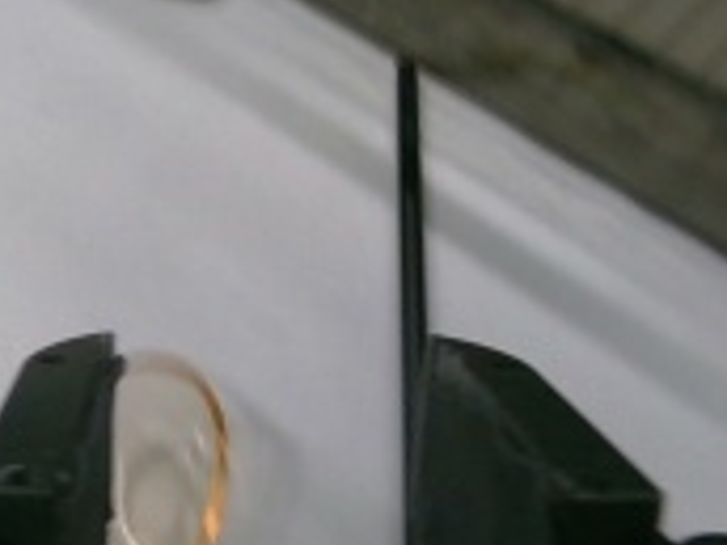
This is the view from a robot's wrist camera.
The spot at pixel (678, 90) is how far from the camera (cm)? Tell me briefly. 17.0 cm.
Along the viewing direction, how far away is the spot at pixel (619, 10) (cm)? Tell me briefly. Roughly 21.9 cm.
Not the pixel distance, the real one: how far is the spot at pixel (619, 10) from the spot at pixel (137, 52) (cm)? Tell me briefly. About 10.6 cm, straight-line.
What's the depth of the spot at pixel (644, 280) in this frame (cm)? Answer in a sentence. Its depth is about 18.3 cm.
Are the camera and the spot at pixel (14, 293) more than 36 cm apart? No.
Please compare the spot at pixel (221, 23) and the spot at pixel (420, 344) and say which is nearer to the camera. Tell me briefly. the spot at pixel (420, 344)
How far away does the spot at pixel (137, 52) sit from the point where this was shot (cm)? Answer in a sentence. I'd say 20.6 cm.
